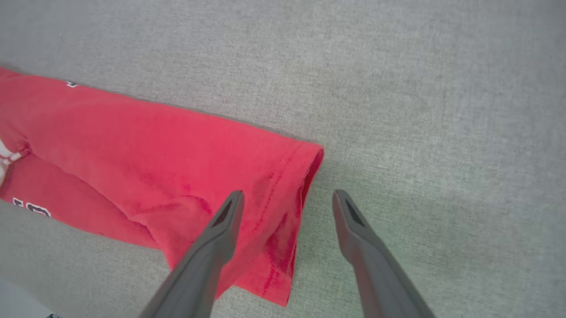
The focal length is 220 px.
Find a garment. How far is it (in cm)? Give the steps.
Position in the image: (130, 168)
Edge pixels: (130, 242), (163, 105)
Span in the image = √((163 - 130)² + (242 - 105)²) = 141 px
Actual span ≈ 11.3 cm
Distance from the camera = focal length × actual span / span in the image = 220 × 11.3 / 141 = 17.6 cm
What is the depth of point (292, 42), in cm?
17.1
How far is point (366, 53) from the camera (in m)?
0.159
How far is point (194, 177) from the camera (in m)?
0.156
